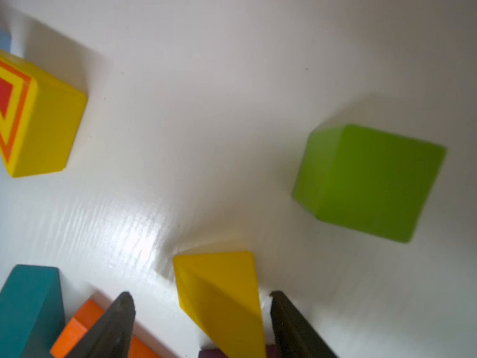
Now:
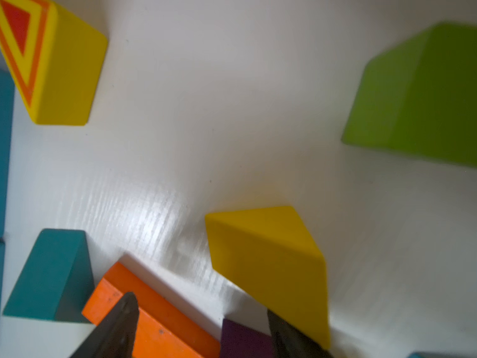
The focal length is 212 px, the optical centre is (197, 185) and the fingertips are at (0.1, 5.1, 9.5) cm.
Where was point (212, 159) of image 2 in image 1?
[180, 205]
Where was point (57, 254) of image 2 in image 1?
[28, 291]
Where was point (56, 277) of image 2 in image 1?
[25, 317]
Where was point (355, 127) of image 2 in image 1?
[300, 189]
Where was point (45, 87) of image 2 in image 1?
[23, 148]
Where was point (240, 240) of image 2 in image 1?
[201, 285]
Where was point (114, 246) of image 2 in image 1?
[86, 283]
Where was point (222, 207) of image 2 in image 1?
[189, 249]
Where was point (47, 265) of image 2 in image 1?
[17, 304]
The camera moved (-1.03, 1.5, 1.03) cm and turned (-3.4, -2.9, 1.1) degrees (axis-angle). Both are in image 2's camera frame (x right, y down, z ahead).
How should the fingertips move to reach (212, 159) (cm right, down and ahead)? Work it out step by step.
In image 1: (180, 205)
Lens distortion: small, but non-square pixels can throw off triangulation
Depth by eye ≈ 9.9 cm
Right of the camera = (x − centre x) × depth / focal length = (212 − 197) × 9.9 / 212 = 0.7 cm
Down from the camera = (y − centre y) × depth / focal length = (159 − 185) × 9.9 / 212 = -1.2 cm
From the fingertips = (right, down, depth) − fingertips = (0.7, -1.2, 9.9) − (0.1, 5.1, 9.5) = (0.6, -6.3, 0.4) cm
Between the fingers? no
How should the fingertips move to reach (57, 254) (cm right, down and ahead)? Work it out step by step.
In image 1: (28, 291)
Lens distortion: small, but non-square pixels can throw off triangulation
Depth by eye ≈ 11.3 cm
Right of the camera ≈ -7.5 cm
Down from the camera ≈ 3.5 cm
From the fingertips = (right, down, depth) − fingertips = (-7.5, 3.5, 11.3) − (0.1, 5.1, 9.5) = (-7.6, -1.6, 1.8) cm
Between the fingers? no
